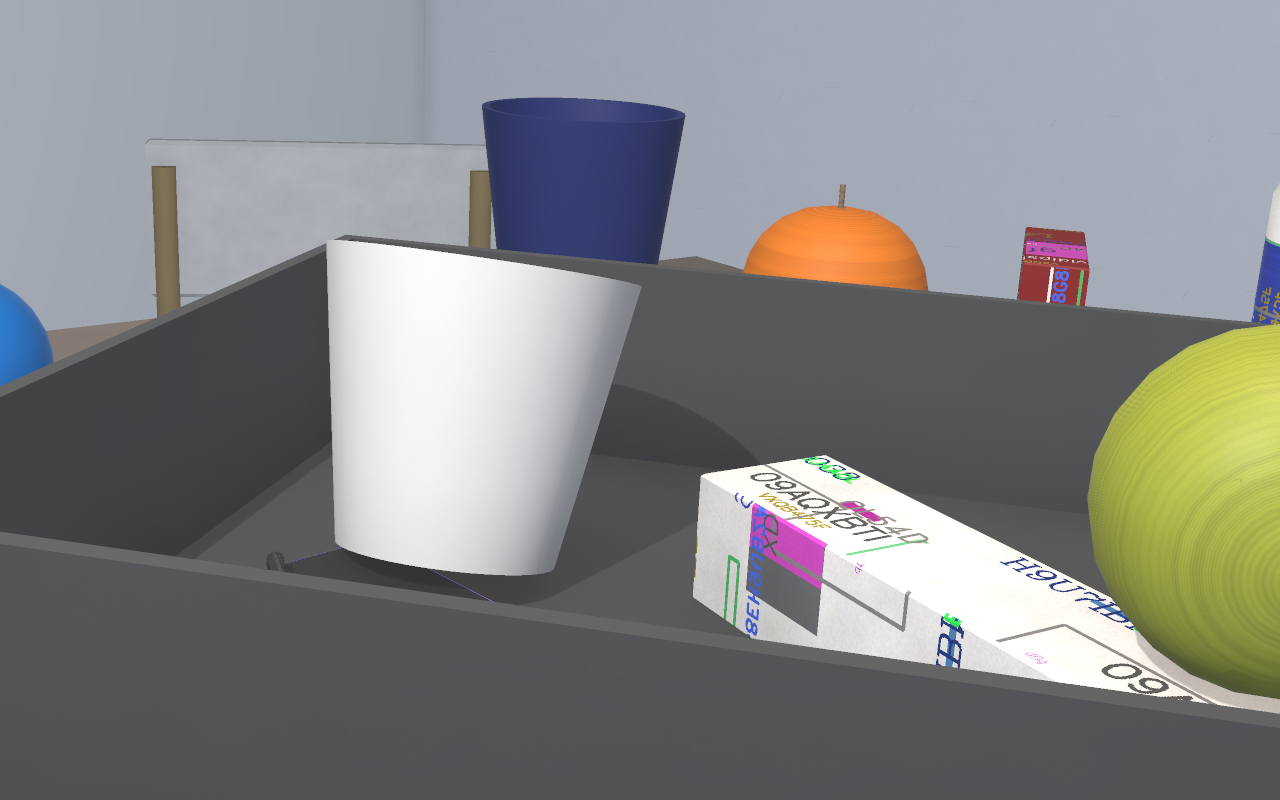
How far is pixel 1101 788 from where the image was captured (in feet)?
0.841

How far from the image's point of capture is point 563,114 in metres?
0.751

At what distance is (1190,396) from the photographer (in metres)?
0.310

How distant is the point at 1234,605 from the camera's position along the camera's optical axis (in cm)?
30.1

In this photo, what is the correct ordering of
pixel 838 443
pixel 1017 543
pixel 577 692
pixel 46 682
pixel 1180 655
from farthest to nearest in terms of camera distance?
pixel 838 443, pixel 1017 543, pixel 1180 655, pixel 46 682, pixel 577 692

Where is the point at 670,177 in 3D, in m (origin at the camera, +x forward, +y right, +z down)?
(0.706, 0.014, -0.100)

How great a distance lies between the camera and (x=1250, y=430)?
0.298m

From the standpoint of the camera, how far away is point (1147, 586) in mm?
313

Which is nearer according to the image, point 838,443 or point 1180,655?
point 1180,655

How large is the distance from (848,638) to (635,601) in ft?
0.264

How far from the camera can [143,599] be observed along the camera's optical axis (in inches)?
11.30

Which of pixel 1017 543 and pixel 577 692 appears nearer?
pixel 577 692

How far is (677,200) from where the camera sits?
4371 mm

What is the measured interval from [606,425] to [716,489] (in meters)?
0.139

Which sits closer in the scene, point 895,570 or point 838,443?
point 895,570

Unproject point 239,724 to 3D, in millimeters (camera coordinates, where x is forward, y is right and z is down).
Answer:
(290, -74, 60)

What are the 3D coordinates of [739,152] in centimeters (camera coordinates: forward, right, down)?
(423.9, 26.8, -66.6)

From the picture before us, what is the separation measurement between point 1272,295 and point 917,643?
266 mm

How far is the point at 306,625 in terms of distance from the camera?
28.1 centimetres

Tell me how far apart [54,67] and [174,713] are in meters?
3.618

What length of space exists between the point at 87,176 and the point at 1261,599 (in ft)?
12.323

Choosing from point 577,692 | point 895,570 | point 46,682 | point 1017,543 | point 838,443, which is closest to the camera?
point 577,692

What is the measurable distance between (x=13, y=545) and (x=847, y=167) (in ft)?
12.811
